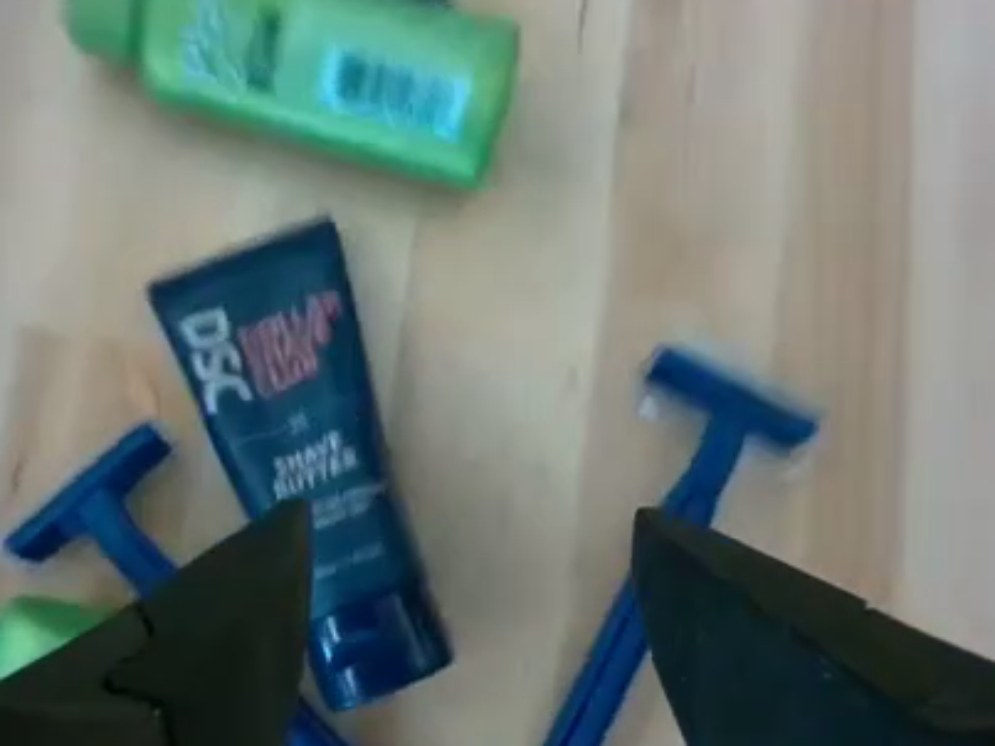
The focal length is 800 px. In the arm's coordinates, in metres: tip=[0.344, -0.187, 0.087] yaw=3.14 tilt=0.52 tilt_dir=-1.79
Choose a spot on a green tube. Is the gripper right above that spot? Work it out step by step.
Green tube: at (297, 65)
Where the gripper would land: (413, 532)
Offset right in the picture ≈ -0.026 m
Offset up in the picture ≈ 0.097 m
Picture right, in the arm's axes = (cos(yaw), sin(yaw)) = (cos(3.14), sin(3.14)) = (-1.000, 0.002)
Picture up, in the arm's axes = (-sin(yaw), cos(yaw)) = (-0.002, -1.000)
Move = offset right × picture right + offset up × picture up = -0.026 × (-1.000, 0.002) + 0.097 × (-0.002, -1.000) = (0.026, -0.097) m
New position = tip + move = (0.344, -0.187) + (0.026, -0.097) = (0.370, -0.284) m
Distance to move = √(0.026² + (-0.097)²) = 0.100 m
Lined up (within 0.02 m)? 0.100 ≥ 0.02, so no
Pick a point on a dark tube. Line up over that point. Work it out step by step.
Dark tube: at (302, 477)
Where the gripper would land: (413, 532)
Offset right in the picture ≈ -0.024 m
Offset up in the picture ≈ 0.012 m
Picture right, in the arm's axes = (cos(yaw), sin(yaw)) = (cos(3.14), sin(3.14)) = (-1.000, 0.002)
Picture up, in the arm's axes = (-sin(yaw), cos(yaw)) = (-0.002, -1.000)
Move = offset right × picture right + offset up × picture up = -0.024 × (-1.000, 0.002) + 0.012 × (-0.002, -1.000) = (0.024, -0.012) m
New position = tip + move = (0.344, -0.187) + (0.024, -0.012) = (0.368, -0.199) m
Distance to move = √(0.024² + (-0.012)²) = 0.027 m
Lined up already (within 0.02 m)? 0.027 ≥ 0.02, so no
